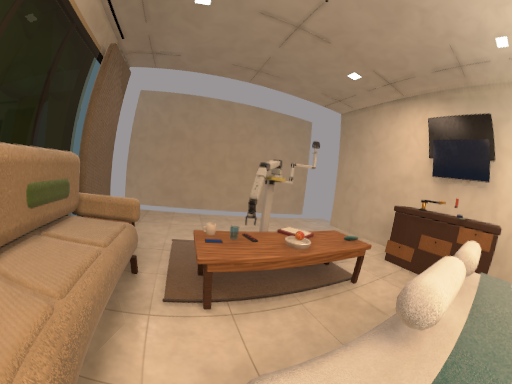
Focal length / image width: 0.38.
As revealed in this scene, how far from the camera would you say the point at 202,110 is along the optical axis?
15.180 ft

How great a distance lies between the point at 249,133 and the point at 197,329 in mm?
4844

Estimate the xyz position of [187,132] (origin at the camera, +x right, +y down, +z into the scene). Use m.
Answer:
(-1.751, -1.521, 4.572)

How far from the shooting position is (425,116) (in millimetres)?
2327

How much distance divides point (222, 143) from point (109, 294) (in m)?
4.584

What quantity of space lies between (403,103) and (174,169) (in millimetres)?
5426

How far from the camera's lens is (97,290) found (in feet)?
1.936

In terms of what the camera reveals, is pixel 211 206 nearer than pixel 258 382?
No

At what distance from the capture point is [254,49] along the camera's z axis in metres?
2.412

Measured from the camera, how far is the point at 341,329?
1.058 metres

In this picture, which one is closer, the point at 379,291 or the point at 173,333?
the point at 173,333

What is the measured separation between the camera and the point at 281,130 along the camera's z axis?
17.885ft

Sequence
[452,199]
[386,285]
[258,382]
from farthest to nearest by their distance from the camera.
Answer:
[452,199] → [386,285] → [258,382]

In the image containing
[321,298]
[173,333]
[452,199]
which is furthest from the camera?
[452,199]

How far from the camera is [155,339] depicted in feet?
2.622

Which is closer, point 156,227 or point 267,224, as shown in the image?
point 267,224

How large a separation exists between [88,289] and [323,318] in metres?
1.517

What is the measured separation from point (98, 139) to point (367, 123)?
5.061m

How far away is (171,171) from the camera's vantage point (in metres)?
4.552

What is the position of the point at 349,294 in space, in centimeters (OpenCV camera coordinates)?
(90.8, 99.5, 154.3)

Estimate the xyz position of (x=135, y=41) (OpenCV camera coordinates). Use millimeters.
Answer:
(-1905, -2380, 1968)

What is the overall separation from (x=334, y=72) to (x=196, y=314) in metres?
3.748

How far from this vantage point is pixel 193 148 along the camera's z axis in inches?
184.17
